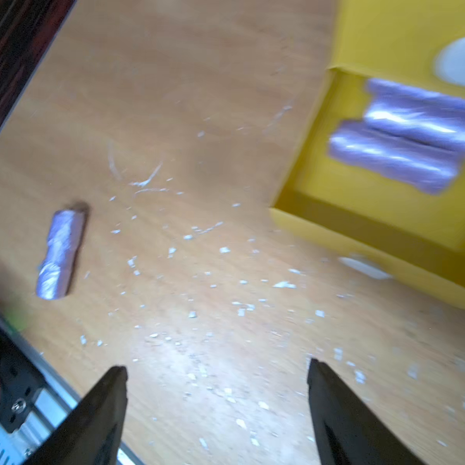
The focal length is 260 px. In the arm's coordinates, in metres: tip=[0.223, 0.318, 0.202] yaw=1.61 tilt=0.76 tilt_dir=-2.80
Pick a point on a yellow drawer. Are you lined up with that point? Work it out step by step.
Yellow drawer: pixel (455, 243)
Going straight down, the gripper lands at: (263, 329)
Gap right in the picture ≈ 0.183 m
Gap up in the picture ≈ 0.079 m
Picture right, in the arm's axes = (cos(yaw), sin(yaw)) = (cos(1.61), sin(1.61)) = (-0.039, 0.999)
Picture up, in the arm's axes = (-sin(yaw), cos(yaw)) = (-0.999, -0.039)
Move = gap right · picture right + gap up · picture up = 0.183 · (-0.039, 0.999) + 0.079 · (-0.999, -0.039) = (-0.086, 0.180) m
Target = tip + move = (0.223, 0.318) + (-0.086, 0.180) = (0.137, 0.498) m
Distance to move = √((-0.086)² + 0.180²) = 0.199 m
Lined up (within 0.02 m)? 0.199 ≥ 0.02, so no
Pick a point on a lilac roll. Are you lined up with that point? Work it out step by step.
Lilac roll: pixel (409, 162)
Going straight down, the gripper lands at: (263, 329)
Gap right in the picture ≈ 0.141 m
Gap up in the picture ≈ 0.144 m
Picture right, in the arm's axes = (cos(yaw), sin(yaw)) = (cos(1.61), sin(1.61)) = (-0.039, 0.999)
Picture up, in the arm's axes = (-sin(yaw), cos(yaw)) = (-0.999, -0.039)
Move = gap right · picture right + gap up · picture up = 0.141 · (-0.039, 0.999) + 0.144 · (-0.999, -0.039) = (-0.149, 0.135) m
Target = tip + move = (0.223, 0.318) + (-0.149, 0.135) = (0.074, 0.453) m
Distance to move = √((-0.149)² + 0.135²) = 0.201 m
Lined up (within 0.02 m)? 0.201 ≥ 0.02, so no
